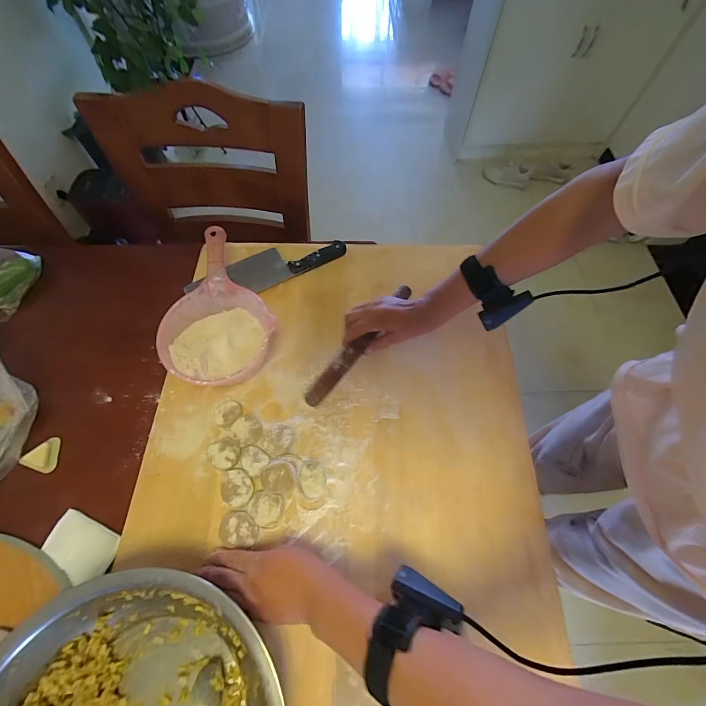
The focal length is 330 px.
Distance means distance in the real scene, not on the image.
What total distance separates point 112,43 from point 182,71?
13.99 inches

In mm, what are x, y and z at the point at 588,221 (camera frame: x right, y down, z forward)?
(258, -144, 367)

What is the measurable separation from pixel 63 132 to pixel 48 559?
1.770 meters

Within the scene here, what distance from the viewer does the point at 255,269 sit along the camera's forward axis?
2.003ft

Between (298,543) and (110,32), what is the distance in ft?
6.229

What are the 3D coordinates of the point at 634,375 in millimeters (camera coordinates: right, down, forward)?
(355, 29, 423)

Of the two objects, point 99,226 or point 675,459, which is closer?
point 675,459

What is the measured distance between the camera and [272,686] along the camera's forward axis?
1.015ft

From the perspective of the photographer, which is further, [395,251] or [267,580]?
[395,251]

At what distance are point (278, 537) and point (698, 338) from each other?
466 millimetres

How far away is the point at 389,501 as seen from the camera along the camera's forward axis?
45.1 cm

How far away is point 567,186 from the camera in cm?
36.7

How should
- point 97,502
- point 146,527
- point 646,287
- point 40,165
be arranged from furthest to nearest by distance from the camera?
point 40,165 → point 646,287 → point 97,502 → point 146,527

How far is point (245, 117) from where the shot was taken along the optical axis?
0.633 metres

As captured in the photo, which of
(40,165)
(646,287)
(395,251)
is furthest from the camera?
(40,165)

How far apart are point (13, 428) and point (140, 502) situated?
22.1cm

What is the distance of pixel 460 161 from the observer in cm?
215.2

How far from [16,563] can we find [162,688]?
0.898ft

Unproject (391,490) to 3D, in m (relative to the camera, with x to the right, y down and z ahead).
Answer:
(0.052, 0.188, 0.457)

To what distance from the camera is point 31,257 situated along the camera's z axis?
2.079ft

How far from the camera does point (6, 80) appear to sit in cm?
127.9

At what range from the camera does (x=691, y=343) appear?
248 millimetres
